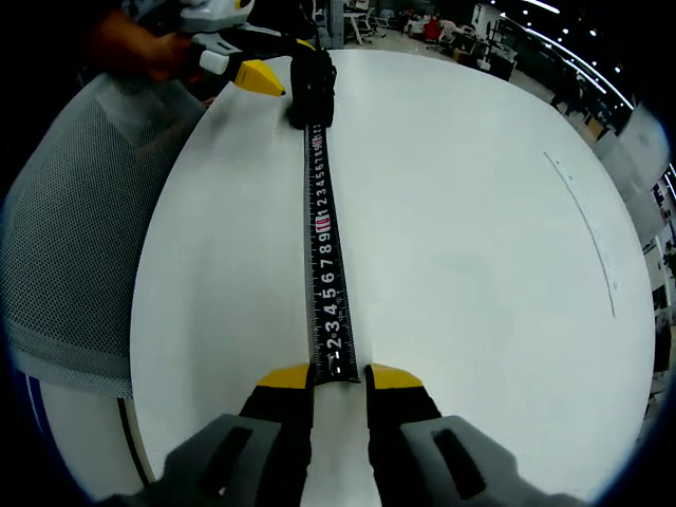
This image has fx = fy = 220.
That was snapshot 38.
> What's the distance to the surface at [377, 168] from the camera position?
19.0 cm
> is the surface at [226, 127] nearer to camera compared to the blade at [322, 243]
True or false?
False
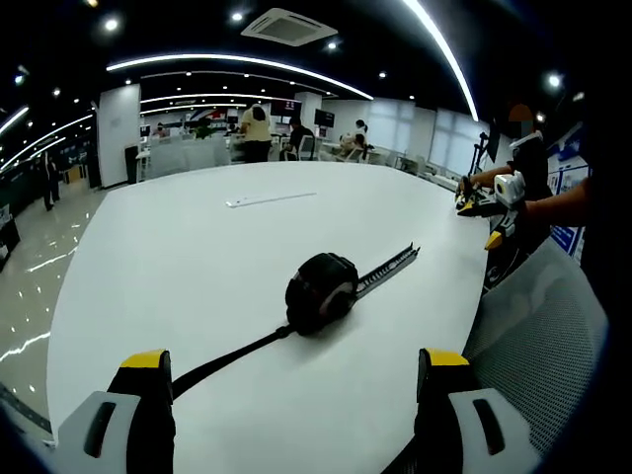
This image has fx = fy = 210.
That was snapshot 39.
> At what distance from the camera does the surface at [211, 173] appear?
86.4 cm
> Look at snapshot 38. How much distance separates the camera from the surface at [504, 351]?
12.6 cm
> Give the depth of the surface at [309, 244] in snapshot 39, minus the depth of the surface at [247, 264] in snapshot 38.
24.9 cm
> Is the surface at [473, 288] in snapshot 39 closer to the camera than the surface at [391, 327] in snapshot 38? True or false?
False
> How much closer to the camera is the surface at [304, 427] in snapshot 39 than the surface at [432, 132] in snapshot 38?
8.1 cm
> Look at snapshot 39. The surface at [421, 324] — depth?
25.2 cm
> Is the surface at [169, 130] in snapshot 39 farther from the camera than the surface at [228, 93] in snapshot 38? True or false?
True
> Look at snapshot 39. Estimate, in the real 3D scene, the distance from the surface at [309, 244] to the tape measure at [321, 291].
21.0 cm
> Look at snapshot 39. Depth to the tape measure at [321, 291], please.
19.9 cm
